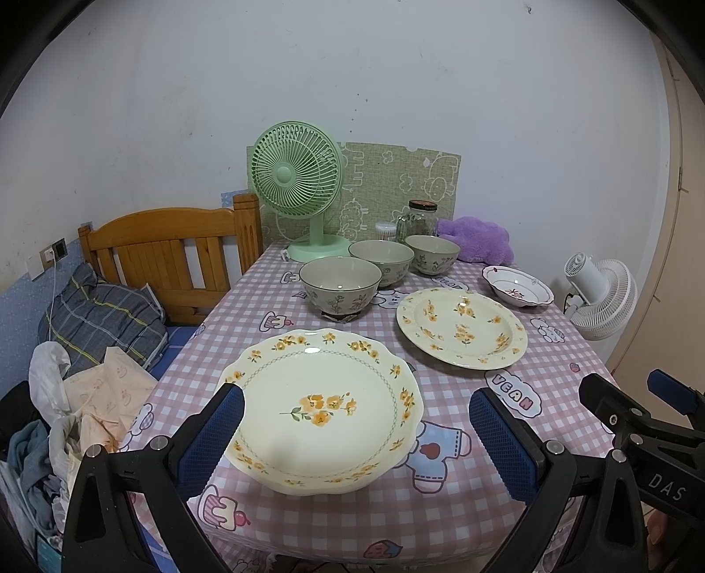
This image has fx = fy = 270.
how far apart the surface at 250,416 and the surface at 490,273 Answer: 55.0 centimetres
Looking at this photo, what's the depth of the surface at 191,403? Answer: 26.7 centimetres
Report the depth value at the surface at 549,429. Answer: 24.5 centimetres
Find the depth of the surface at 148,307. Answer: 76.9 centimetres
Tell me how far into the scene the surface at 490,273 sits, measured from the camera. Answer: 55.9 centimetres
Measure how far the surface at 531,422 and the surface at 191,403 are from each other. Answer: 41.0 centimetres
